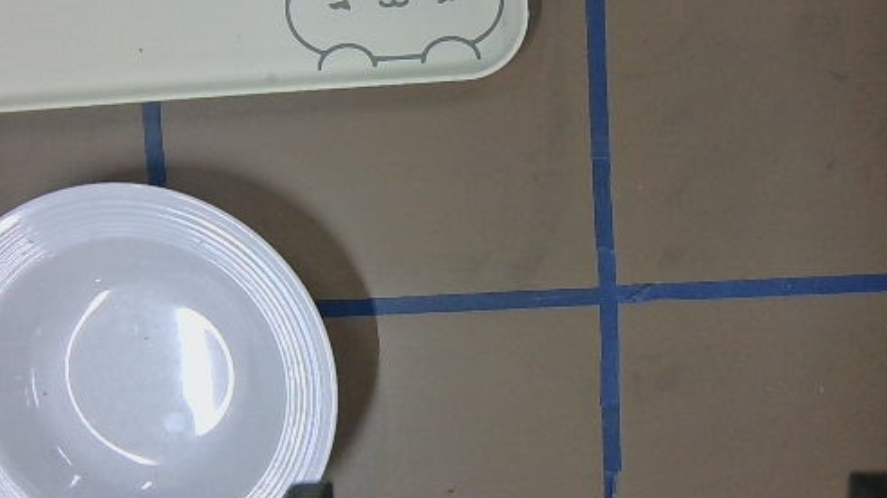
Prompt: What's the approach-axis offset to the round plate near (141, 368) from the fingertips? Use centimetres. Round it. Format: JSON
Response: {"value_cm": 30}

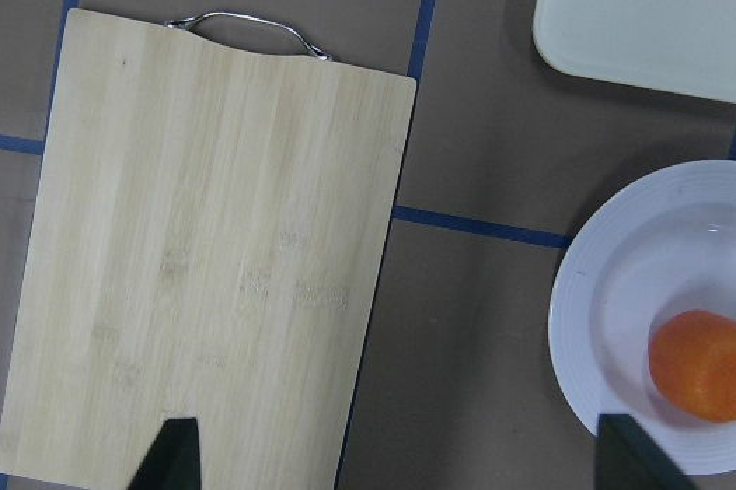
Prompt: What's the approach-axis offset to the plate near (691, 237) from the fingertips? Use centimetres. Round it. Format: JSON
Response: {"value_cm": 31}

